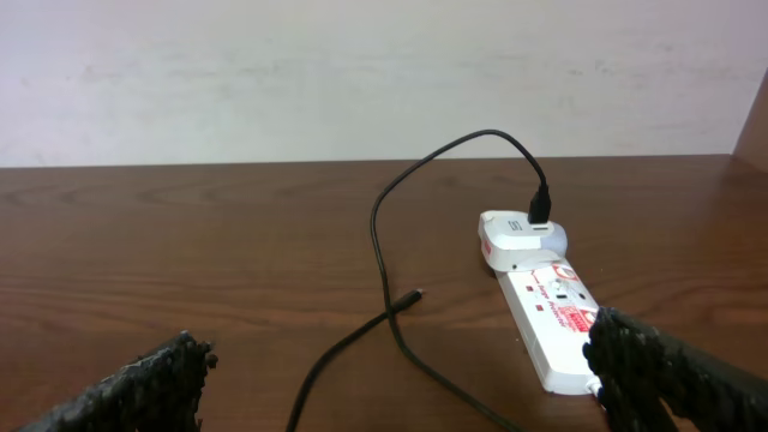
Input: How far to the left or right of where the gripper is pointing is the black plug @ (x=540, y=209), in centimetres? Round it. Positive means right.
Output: +14
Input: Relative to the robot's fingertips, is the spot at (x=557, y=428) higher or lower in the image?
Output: lower
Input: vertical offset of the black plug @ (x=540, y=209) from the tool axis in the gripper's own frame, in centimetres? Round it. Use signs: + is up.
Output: -7
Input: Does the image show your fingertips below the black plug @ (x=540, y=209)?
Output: yes
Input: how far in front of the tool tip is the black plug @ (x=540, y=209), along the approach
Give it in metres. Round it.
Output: 0.24
